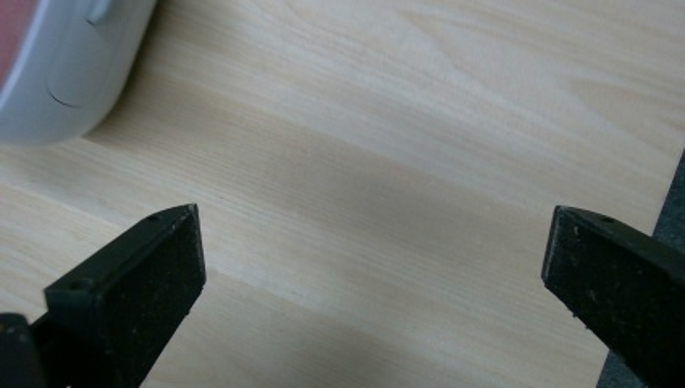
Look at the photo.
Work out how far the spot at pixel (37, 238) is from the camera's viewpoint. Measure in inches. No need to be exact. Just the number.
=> 7
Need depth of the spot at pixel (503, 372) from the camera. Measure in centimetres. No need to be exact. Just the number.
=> 17
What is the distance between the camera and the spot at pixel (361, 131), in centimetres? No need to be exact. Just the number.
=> 17
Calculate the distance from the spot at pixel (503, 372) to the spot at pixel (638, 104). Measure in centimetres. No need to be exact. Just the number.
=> 14
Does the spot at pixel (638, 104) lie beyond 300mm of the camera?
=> No.
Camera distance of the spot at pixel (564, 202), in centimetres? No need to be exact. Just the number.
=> 17
